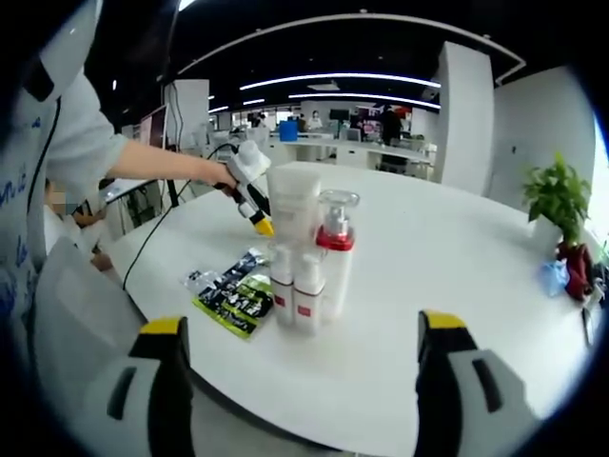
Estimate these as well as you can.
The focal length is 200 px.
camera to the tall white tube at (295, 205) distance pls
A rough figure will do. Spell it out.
nineteen centimetres
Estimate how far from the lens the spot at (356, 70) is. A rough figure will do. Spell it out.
three hundred thirty-five centimetres
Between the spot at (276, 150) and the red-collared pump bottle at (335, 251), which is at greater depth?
the spot at (276, 150)
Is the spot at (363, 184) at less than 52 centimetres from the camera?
no
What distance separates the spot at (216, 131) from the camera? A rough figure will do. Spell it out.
three hundred forty-two centimetres
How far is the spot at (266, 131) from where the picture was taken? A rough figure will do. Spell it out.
two hundred ninety-five centimetres
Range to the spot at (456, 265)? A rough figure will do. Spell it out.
thirty-two centimetres
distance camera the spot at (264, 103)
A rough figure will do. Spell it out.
four hundred ninety-one centimetres
